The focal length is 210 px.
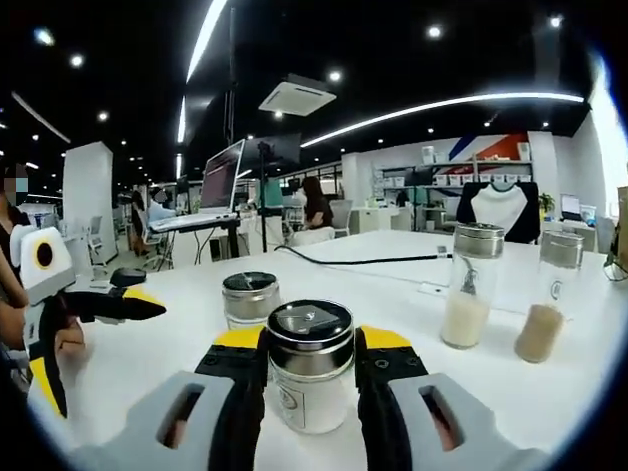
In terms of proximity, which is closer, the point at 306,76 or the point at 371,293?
the point at 371,293

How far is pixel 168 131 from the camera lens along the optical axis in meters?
3.32

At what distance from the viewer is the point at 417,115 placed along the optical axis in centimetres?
373.5

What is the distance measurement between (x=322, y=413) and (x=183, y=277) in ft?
1.43

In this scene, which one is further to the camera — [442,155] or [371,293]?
[442,155]

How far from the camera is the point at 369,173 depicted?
17.971 ft

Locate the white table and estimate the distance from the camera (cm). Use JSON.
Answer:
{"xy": [174, 339], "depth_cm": 18.7}

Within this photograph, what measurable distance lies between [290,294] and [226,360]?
26.9cm

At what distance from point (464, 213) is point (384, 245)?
0.55m

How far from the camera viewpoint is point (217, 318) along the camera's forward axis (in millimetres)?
249

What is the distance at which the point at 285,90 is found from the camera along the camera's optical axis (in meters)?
2.40

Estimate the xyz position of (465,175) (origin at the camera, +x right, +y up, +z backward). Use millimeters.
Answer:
(3349, 1318, -3644)

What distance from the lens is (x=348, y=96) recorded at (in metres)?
3.14

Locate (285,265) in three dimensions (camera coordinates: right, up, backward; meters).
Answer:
(-0.067, -0.071, -0.493)

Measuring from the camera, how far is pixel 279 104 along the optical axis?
2821 mm

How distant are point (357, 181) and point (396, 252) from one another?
5165mm

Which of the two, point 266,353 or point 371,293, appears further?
point 371,293

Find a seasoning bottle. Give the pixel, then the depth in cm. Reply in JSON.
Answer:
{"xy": [310, 369], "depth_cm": 8.3}

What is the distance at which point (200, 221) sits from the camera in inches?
20.61
